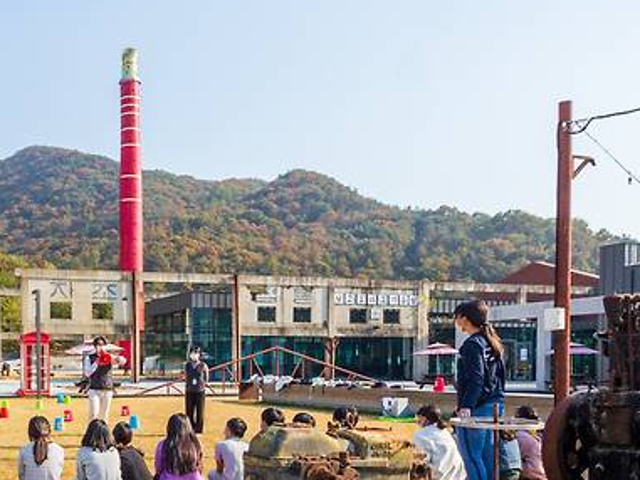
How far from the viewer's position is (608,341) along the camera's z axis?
8.96 meters

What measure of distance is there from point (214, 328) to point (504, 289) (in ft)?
55.3

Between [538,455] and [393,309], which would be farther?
[393,309]

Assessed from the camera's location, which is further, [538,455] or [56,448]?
[538,455]

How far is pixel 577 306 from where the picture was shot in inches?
1554

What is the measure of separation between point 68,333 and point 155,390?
1412cm

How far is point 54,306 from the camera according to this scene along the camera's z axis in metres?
53.9

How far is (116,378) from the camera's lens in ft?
156

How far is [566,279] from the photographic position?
14.6 meters

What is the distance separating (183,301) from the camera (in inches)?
2033

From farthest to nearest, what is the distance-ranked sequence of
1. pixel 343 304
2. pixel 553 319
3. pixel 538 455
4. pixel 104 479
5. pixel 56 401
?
pixel 343 304
pixel 56 401
pixel 553 319
pixel 538 455
pixel 104 479

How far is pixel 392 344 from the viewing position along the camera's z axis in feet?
176

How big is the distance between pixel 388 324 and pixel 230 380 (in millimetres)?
11876

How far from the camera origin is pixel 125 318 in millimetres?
48408

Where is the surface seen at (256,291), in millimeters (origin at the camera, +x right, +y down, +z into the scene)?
(-3485, 2797, 50051)

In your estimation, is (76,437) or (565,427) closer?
(565,427)

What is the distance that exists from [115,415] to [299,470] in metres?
15.7

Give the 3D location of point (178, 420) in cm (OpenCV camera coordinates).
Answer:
(-139, 179, 897)

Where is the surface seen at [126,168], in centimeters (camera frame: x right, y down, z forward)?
(-1143, -424, 5390)

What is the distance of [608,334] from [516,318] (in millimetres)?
33871

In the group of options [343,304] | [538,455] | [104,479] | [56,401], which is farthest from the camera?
[343,304]

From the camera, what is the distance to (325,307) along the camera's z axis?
2028 inches

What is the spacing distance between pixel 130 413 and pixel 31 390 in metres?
10.7
